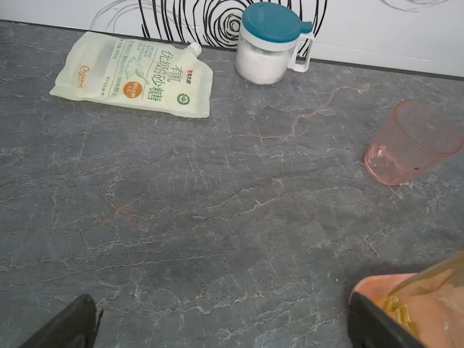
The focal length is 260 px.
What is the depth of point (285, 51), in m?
0.361
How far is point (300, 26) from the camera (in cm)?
35.7
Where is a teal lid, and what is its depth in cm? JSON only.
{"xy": [270, 21], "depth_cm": 35.4}
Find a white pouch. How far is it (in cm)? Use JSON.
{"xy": [138, 74], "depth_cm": 36.5}
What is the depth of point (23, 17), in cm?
45.5
